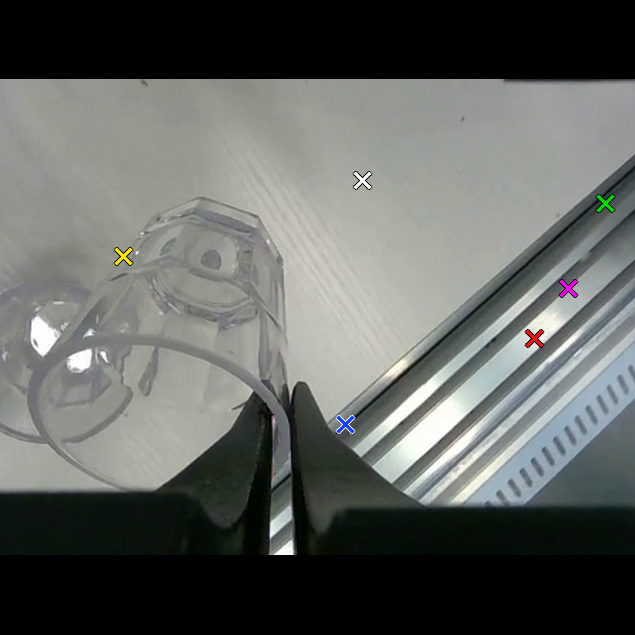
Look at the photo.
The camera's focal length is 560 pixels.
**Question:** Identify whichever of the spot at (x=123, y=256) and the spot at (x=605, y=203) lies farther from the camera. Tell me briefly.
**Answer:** Probably the spot at (x=605, y=203).

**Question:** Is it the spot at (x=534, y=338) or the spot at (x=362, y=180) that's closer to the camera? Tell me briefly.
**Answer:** The spot at (x=362, y=180), I think.

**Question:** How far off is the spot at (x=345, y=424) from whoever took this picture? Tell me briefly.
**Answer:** 33.5 centimeters.

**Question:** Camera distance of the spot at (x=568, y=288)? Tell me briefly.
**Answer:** It's about 37.6 centimeters away.

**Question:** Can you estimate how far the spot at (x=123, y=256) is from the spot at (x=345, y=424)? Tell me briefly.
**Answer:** My estimate is 16.0 centimeters.

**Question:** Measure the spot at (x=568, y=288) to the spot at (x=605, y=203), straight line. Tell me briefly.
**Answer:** They're about 6.1 centimeters apart.

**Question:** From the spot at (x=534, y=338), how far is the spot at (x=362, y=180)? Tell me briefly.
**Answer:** 15.8 centimeters or so.

